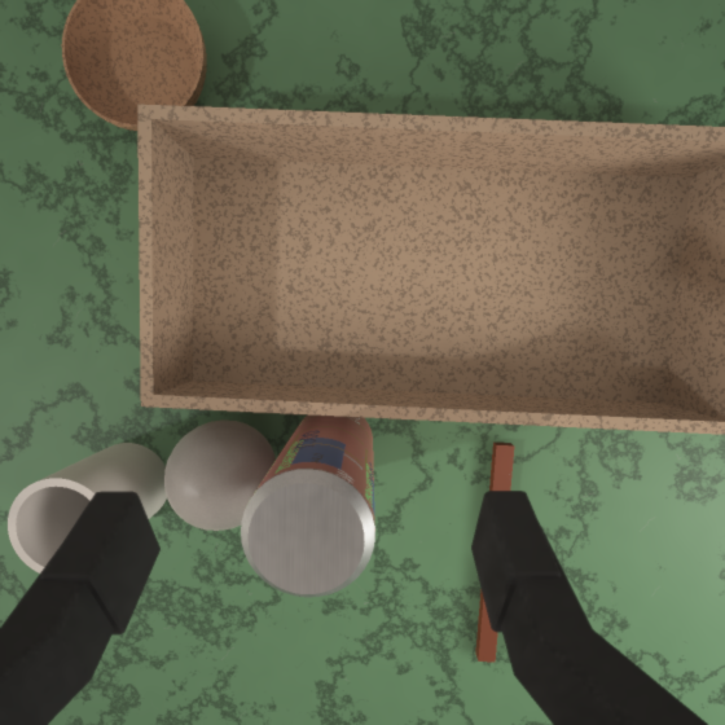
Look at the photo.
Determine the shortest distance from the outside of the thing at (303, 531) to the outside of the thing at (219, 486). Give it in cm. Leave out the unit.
1
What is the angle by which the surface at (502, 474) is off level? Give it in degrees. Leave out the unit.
0
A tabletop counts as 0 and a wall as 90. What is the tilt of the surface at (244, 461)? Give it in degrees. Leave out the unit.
51
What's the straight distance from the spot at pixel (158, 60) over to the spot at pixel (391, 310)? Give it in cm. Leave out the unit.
22
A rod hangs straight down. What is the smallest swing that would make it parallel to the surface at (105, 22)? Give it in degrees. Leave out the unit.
47
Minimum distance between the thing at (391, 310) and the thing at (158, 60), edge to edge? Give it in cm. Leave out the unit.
1
